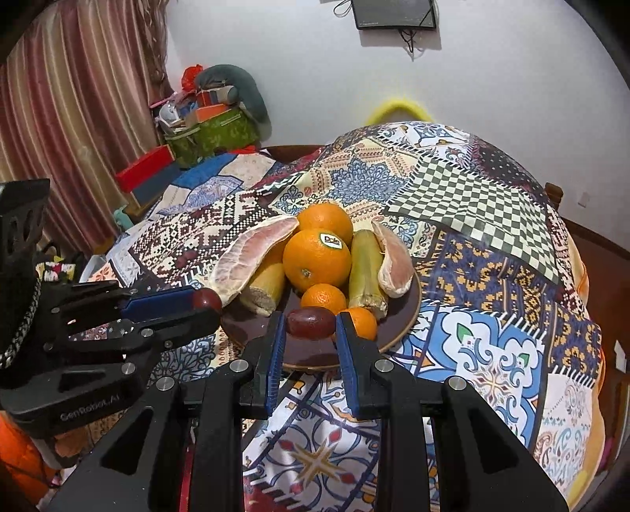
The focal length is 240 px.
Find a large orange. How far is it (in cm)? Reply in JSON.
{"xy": [315, 256], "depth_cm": 19.9}
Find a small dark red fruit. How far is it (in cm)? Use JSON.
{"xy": [204, 297], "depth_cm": 14.7}
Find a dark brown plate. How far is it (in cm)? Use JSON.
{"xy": [241, 324], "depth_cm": 20.3}
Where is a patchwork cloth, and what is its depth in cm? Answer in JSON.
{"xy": [502, 319], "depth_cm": 16.2}
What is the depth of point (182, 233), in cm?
34.4
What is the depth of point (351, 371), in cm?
7.8
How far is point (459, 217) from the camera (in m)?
0.261
